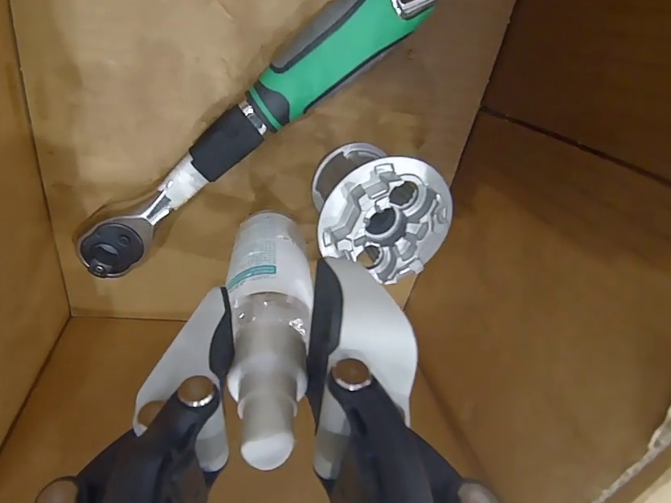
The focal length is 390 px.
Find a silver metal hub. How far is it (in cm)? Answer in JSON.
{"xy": [384, 211], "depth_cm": 16.5}
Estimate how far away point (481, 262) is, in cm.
18.9
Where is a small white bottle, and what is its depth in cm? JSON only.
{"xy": [277, 356], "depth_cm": 10.7}
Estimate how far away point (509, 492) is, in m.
0.161
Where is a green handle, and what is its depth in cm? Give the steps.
Pixel: (374, 14)
Opposite edges: (321, 11), (366, 69)
Apparent size = √((366 - 321)² + (69 - 11)²) = 73 px
Real size ≈ 3.0 cm
Distance = focal length × real size / apparent size = 390 × 3.0 / 73 = 16.0 cm
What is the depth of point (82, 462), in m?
0.167
